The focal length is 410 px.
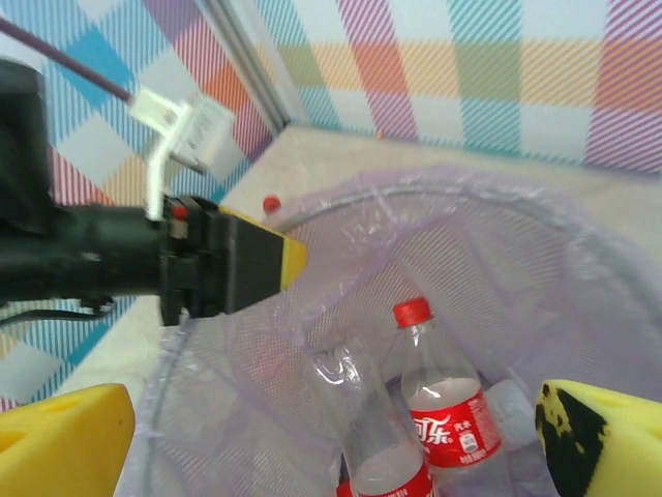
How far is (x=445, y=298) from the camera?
313 mm

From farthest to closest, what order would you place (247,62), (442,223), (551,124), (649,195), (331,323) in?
(247,62), (551,124), (649,195), (331,323), (442,223)

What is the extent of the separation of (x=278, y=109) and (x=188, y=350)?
73.9 cm

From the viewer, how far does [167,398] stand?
0.226 metres

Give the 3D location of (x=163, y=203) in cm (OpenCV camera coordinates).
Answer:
(-9.8, -2.8, 24.4)

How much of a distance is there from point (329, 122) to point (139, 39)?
14.48 inches

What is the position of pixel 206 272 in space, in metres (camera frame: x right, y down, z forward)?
(-0.070, 0.013, 0.239)

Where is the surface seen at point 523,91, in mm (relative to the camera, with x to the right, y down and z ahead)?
(264, -211, 538)

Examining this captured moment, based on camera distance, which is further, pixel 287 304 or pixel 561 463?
pixel 287 304

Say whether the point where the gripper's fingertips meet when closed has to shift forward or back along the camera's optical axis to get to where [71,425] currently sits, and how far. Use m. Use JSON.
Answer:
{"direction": "back", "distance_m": 0.019}

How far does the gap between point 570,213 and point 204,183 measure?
0.731m

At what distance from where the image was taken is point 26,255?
20.7 centimetres

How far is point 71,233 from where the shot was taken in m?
0.219

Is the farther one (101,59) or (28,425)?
(101,59)

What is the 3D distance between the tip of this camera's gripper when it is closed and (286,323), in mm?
201

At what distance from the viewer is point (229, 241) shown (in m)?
0.236

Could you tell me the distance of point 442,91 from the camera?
2.012 ft

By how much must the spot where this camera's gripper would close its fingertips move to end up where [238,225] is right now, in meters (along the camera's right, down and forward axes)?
(-0.052, -0.049, 0.144)

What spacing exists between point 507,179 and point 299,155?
596 millimetres

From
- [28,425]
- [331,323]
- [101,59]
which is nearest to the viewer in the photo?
[28,425]

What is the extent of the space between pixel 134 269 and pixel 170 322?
38mm

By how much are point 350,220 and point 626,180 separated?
442mm

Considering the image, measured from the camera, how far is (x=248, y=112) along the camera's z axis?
33.93 inches

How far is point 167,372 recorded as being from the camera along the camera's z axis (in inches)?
9.15

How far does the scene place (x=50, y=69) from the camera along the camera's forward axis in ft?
1.884

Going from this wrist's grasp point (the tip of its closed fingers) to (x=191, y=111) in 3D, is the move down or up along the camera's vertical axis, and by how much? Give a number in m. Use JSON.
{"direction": "up", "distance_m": 0.113}

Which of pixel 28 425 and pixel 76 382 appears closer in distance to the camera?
pixel 28 425
